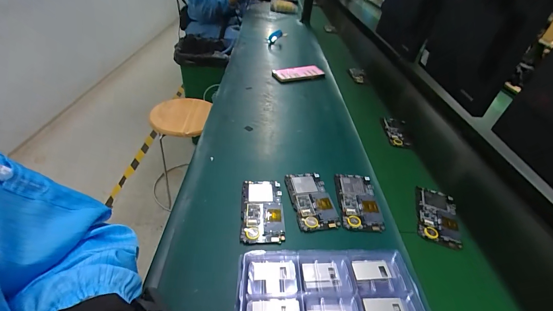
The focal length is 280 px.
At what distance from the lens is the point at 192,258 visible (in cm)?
38.9

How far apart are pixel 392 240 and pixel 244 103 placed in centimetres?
51.9

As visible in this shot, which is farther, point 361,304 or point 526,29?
point 526,29

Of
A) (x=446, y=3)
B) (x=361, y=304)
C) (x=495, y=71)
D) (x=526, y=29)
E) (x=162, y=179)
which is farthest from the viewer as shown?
(x=162, y=179)

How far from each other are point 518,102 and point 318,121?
1.395ft

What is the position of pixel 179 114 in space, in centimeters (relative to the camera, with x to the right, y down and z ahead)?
(-40.3, -17.1, 116.0)

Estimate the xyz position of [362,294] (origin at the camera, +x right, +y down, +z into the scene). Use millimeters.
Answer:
(98, 157, 316)

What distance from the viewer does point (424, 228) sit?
18.14 inches

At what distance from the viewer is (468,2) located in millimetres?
836

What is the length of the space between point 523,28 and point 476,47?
0.149 metres

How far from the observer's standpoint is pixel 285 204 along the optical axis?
463mm

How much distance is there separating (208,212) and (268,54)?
79.8 cm

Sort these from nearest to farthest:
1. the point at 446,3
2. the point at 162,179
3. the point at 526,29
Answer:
1. the point at 526,29
2. the point at 446,3
3. the point at 162,179

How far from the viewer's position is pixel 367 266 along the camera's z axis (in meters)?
0.345

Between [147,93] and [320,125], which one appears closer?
[320,125]

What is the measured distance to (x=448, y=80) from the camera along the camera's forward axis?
2.782 feet

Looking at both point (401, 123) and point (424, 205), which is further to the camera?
point (401, 123)

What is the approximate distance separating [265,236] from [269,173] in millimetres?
138

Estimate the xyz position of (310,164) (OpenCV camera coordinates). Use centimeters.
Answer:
(6.7, 1.7, 55.1)

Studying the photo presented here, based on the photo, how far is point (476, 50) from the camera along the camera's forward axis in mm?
739

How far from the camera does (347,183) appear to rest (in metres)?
0.513

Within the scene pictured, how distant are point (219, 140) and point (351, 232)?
13.03 inches

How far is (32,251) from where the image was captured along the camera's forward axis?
0.734 feet
